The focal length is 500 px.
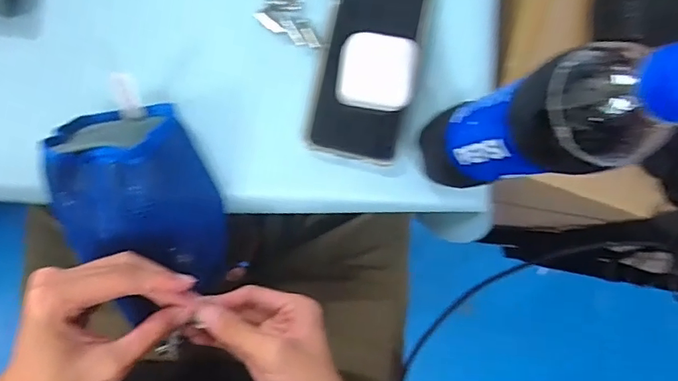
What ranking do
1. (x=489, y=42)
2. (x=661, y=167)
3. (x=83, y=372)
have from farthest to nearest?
(x=661, y=167), (x=489, y=42), (x=83, y=372)

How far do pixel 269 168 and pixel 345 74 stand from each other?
3.72 inches

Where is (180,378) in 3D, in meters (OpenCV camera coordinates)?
(-0.142, 0.168, 0.430)

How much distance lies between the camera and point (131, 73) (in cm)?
39.1

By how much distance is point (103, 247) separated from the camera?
13.80 inches

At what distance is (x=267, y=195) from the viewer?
0.404 metres

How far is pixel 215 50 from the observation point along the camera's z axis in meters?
0.399

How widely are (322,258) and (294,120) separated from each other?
0.178 m

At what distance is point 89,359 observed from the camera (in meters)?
0.309

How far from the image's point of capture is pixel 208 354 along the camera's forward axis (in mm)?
441

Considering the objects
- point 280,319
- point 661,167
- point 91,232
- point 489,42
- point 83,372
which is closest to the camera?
point 83,372

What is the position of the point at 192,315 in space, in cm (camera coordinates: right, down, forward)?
(-10.5, 8.9, 34.6)

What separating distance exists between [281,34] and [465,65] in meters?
0.155

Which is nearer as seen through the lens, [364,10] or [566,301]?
[364,10]

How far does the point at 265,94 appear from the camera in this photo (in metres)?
0.404

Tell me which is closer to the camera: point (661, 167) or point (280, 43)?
point (280, 43)

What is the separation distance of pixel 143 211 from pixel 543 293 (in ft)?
4.276

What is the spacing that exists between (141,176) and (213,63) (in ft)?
0.401

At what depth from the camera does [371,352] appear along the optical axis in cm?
51.5

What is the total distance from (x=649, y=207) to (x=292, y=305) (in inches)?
14.10

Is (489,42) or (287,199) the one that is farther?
(489,42)

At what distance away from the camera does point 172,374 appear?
1.415ft

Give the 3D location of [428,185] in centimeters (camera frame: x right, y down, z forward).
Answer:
(7.1, -0.4, 42.8)
